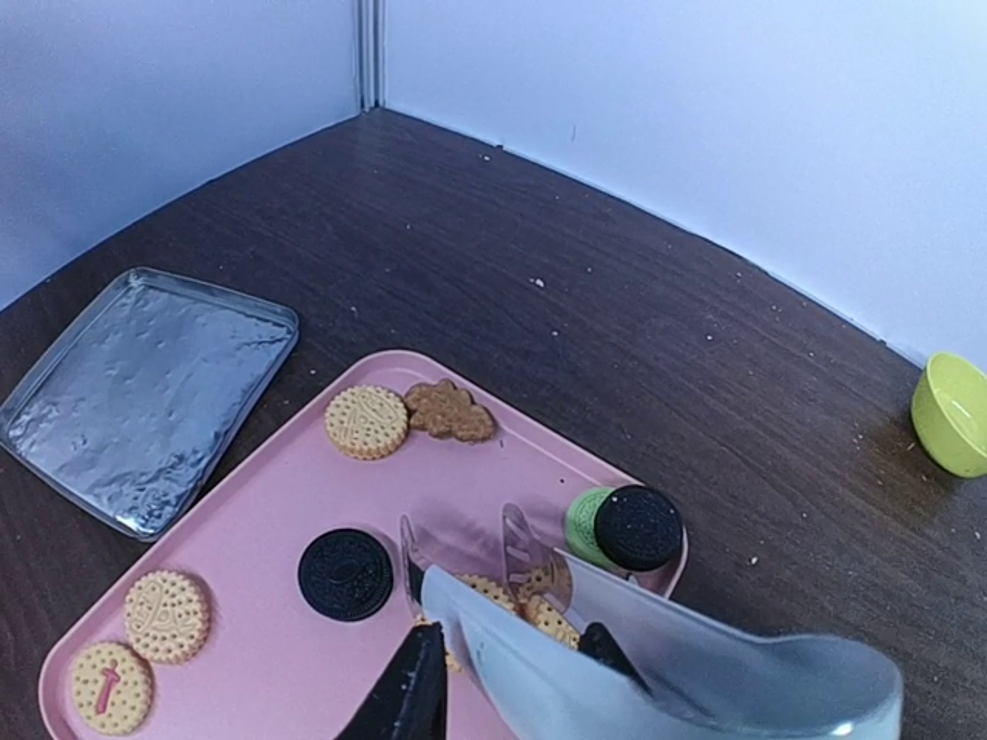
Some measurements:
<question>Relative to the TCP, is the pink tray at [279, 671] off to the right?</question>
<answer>No</answer>
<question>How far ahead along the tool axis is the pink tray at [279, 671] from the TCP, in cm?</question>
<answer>6.2 centimetres or so.</answer>
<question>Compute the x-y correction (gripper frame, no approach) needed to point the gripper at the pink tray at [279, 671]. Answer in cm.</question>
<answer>Move 10.3 centimetres left and 12.1 centimetres down.</answer>
